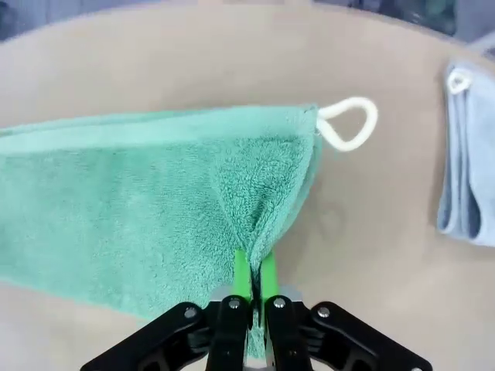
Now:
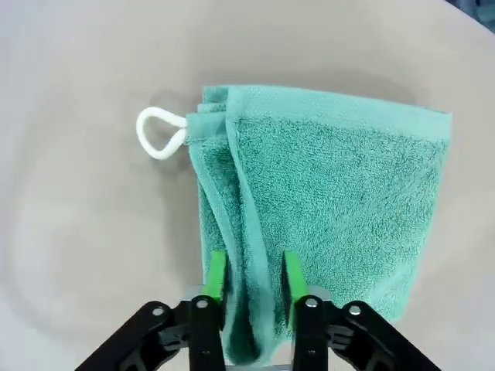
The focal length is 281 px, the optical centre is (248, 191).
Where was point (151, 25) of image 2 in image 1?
out of view
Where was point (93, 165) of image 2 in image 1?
out of view
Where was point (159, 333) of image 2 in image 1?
on the gripper
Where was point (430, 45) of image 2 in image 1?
[112, 63]
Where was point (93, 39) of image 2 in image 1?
out of view
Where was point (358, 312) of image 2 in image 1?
on the gripper
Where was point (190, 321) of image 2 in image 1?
on the gripper
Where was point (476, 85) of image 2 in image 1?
[176, 75]
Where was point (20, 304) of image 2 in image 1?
out of view
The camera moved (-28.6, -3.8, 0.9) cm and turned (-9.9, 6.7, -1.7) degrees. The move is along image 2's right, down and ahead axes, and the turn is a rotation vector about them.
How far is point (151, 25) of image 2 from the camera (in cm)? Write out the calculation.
Same point in image 1: out of view, so can't triangulate
Estimated depth ≈ 14.7 cm
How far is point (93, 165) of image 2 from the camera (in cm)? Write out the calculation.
Same point in image 1: out of view, so can't triangulate
Estimated depth ≈ 16.7 cm
